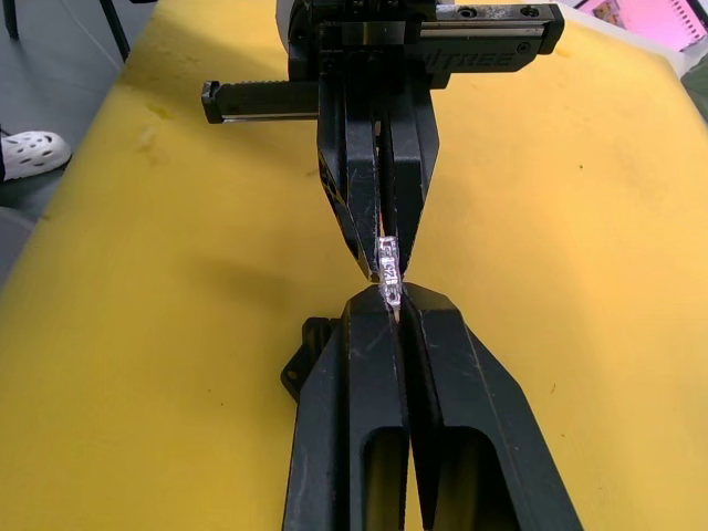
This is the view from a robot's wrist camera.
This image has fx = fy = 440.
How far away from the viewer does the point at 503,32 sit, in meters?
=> About 0.135 meters
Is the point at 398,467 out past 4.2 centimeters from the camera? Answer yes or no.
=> Yes
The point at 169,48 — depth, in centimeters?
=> About 25.7 centimeters
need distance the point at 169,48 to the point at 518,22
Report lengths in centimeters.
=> About 21.1 centimeters
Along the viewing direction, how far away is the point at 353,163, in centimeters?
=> About 12.0 centimeters
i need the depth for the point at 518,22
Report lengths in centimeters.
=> About 13.3 centimeters
